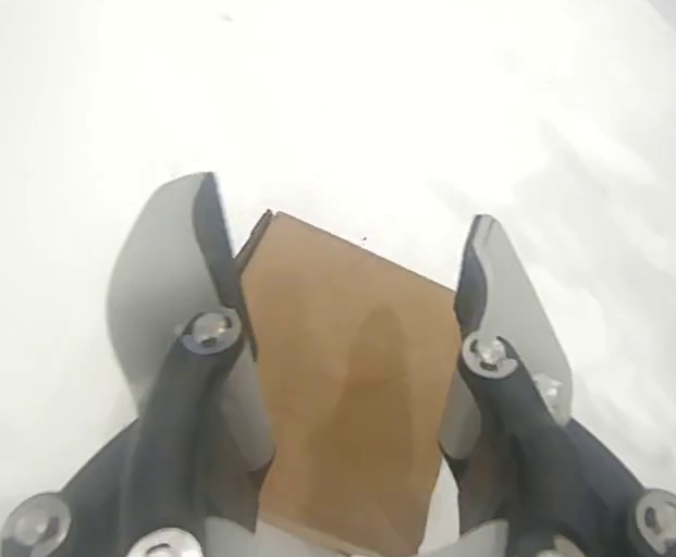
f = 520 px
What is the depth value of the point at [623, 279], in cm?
I'd estimate 32.0 centimeters.
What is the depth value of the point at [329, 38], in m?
Roughly 0.361 meters.
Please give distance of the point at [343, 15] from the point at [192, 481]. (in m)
0.377 meters or so.
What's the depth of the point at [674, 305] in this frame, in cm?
Close to 32.1 centimeters.
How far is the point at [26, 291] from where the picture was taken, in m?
Close to 0.229 meters.
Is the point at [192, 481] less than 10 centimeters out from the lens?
yes
